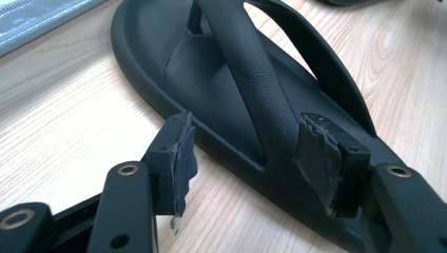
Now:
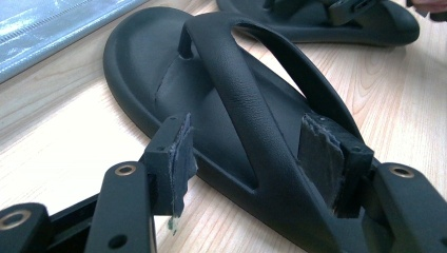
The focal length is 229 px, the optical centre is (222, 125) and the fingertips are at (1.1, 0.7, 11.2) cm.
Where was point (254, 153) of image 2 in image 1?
[264, 129]
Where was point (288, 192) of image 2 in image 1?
[295, 172]
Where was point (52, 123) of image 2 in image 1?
[60, 96]
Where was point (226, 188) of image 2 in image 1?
[234, 164]
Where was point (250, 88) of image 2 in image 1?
[262, 63]
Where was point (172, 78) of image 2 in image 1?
[181, 54]
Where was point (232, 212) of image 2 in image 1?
[239, 189]
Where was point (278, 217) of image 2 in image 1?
[286, 194]
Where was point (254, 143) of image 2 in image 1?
[264, 120]
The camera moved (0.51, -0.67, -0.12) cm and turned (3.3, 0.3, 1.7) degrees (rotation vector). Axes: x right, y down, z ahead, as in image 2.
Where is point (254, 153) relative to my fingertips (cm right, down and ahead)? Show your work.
Same point in image 1: (264, 129)
Lens distortion: small
Without the rotation = (264, 129) rotated by (-3.3, -0.3, -1.7) degrees = (263, 141)
Parallax in y = 141 − 153 = -12 px
Pixels from centre = 141 − 125 = 16 px
Depth = (focal length × move down − pixels from centre × move ahead) ÷ parallax = (229 × (-0.67) − 16 × (-0.12)) ÷ (-12) = (-153.43 − (-1.92)) ÷ (-12) = -151.51 ÷ (-12) = 12.6 cm
Right of the camera = (x − centre x) × depth ÷ focal length = (254 − 222) × 12.6 ÷ 229 = 1.8 cm
Down from the camera = (y − centre y) × depth ÷ focal length = (153 − 125) × 12.6 ÷ 229 = 1.5 cm
From the fingertips = (right, down, depth) − fingertips = (1.8, 1.5, 12.6) − (1.1, 0.7, 11.2) = (0.7, 0.8, 1.4) cm
Between the fingers? maybe
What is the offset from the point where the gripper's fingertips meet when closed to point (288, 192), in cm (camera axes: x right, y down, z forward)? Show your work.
Same point in image 1: (295, 172)
Lens distortion: small
Without the rotation = (295, 172) rotated by (-3.3, -0.3, -1.7) degrees = (296, 184)
Parallax in x = 296 − 288 = 8 px, too small to triangulate
Estimated depth ≈ 13.0 cm
Right of the camera = (x − centre x) × depth ÷ focal length = (288 − 222) × 13.0 ÷ 229 = 3.7 cm
Down from the camera = (y − centre y) × depth ÷ focal length = (192 − 125) × 13.0 ÷ 229 = 3.8 cm
From the fingertips = (right, down, depth) − fingertips = (3.7, 3.8, 13.0) − (1.1, 0.7, 11.2) = (2.6, 3.1, 1.8) cm
Between the fingers? no
